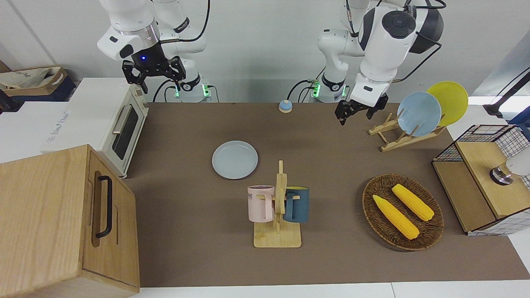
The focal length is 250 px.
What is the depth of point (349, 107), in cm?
76.9
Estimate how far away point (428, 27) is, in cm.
57.4
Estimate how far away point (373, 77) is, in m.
0.611
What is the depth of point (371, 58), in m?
0.583
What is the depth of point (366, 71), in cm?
61.6
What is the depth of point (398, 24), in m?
0.517
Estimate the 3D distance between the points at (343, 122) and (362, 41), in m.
0.254
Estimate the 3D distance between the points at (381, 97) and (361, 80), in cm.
14.8
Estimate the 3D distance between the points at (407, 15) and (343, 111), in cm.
28.1
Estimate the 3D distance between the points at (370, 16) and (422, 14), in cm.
11.2
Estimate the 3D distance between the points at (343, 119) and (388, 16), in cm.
32.0
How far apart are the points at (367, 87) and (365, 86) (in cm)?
0.6
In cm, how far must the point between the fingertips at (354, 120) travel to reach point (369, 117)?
4.7
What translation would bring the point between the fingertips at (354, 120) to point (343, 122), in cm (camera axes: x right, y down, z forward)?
-4.3, 1.0, -2.7
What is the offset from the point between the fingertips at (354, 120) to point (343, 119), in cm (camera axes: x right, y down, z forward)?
-4.7, 0.3, -3.4
